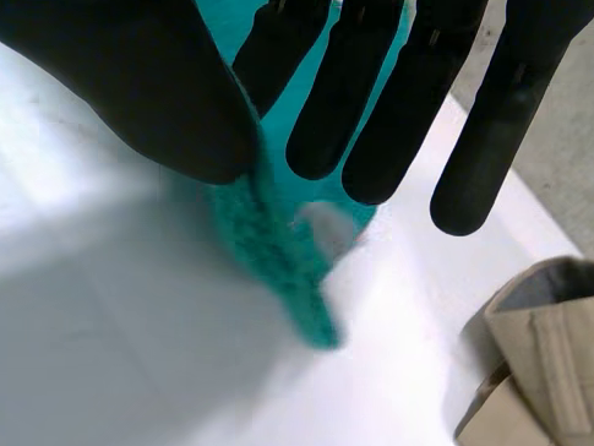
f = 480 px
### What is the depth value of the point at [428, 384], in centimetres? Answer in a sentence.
The z-distance from the camera to the point at [428, 384] is 23.5 centimetres.

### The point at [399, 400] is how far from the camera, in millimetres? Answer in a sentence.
The estimated depth of the point at [399, 400] from the camera is 216 millimetres.

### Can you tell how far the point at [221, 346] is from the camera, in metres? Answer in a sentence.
The point at [221, 346] appears at a camera distance of 0.173 metres.

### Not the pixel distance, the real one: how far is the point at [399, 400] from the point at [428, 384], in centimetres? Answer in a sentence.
The vector from the point at [399, 400] to the point at [428, 384] has a length of 2.7 centimetres.

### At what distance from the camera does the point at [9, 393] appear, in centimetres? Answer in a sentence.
The distance from the camera to the point at [9, 393] is 12.5 centimetres.

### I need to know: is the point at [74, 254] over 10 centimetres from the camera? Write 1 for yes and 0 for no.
1

